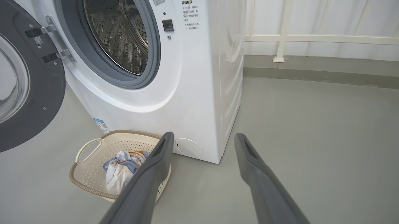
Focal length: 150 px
Please determine how far apart pixel [279, 26] and pixel [45, 115] are. I need it in centimeters. Reply in plain English.
=> They're about 122.6 centimetres apart.
i need the depth for pixel [332, 36]
I need it in centimeters. Reply in plain English.
=> 84.3 centimetres from the camera.
Of pixel [182, 132] and pixel [279, 26], which sits deeper in the scene? Reply in plain English.
=> It's pixel [279, 26].
From the camera, how far is pixel [45, 115]? I need it in centimeters. Reply in plain English.
=> Maybe 47.8 centimetres.
Pixel [231, 21] further away than pixel [69, 122]? Yes or no?
=> no
Would pixel [175, 22] be more than 19 centimetres from the camera in this shot? Yes or no?
=> yes
